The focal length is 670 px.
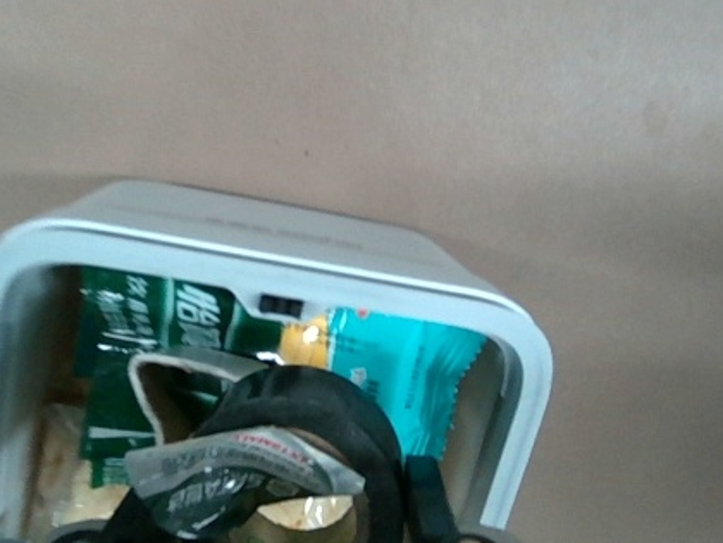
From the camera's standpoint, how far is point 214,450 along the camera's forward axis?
0.124 metres

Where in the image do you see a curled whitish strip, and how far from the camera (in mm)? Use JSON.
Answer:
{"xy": [178, 368], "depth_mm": 171}

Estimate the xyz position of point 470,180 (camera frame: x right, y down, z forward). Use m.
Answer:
(0.045, -0.038, 0.281)

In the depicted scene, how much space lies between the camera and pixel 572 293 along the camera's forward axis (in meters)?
0.300

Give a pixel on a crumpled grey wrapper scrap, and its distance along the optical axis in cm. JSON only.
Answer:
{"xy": [210, 468], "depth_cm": 12.4}

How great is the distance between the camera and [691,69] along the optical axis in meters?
0.280

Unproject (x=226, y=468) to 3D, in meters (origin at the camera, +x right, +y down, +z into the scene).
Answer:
(-0.025, 0.037, 0.124)

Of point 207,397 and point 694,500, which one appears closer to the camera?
point 207,397

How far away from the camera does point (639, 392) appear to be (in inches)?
12.48

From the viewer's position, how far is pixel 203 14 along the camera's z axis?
251mm

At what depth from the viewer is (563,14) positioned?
0.878 ft

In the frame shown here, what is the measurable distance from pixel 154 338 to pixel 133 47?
13.4cm

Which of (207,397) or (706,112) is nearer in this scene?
(207,397)

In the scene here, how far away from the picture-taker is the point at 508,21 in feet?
0.872

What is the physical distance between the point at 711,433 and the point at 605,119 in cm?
16.4

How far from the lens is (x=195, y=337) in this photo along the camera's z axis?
174 mm

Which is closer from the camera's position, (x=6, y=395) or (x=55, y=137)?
(x=6, y=395)

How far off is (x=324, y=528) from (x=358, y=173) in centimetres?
15.6

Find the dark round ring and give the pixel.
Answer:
(372, 440)

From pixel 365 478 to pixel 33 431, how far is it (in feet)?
0.324

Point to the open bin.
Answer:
(252,230)
